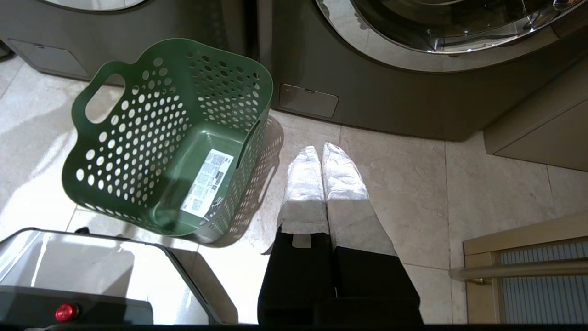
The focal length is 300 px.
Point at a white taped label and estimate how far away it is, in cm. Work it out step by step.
Pixel: (200, 196)
Edge pixels: (192, 213), (223, 152)
Size in the image = sqrt((223 - 192)^2 + (213 - 152)^2) = 68 px
Real size ≈ 19.1 cm
Depth = focal length * real size / size in the image = 300 * 19.1 / 68 = 84.3 cm
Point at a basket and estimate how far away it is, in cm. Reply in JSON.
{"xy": [160, 162], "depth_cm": 77.4}
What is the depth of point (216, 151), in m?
0.87
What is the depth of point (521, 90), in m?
0.68
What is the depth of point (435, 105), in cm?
76.7
